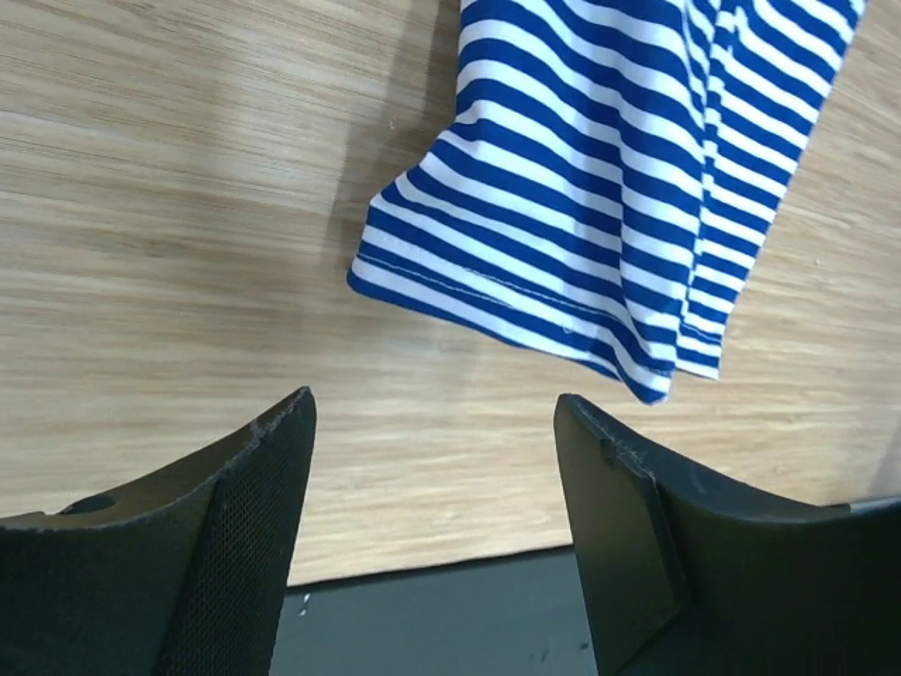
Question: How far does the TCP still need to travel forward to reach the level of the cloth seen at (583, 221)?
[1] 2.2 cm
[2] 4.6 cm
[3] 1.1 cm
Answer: 2

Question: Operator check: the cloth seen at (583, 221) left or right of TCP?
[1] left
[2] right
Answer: 2

